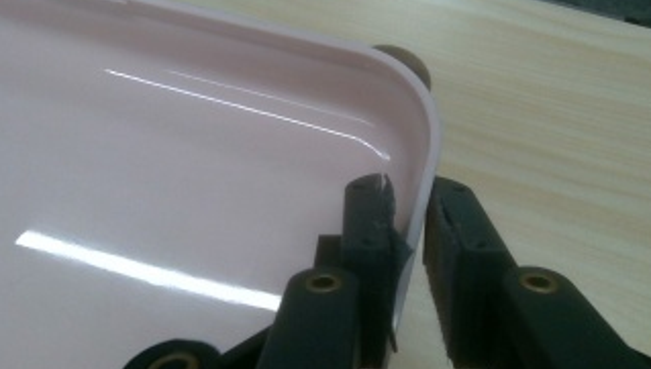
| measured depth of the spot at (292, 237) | 157 mm |
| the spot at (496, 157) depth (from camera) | 223 mm |
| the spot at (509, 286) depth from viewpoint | 67 mm |
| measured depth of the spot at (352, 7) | 265 mm |
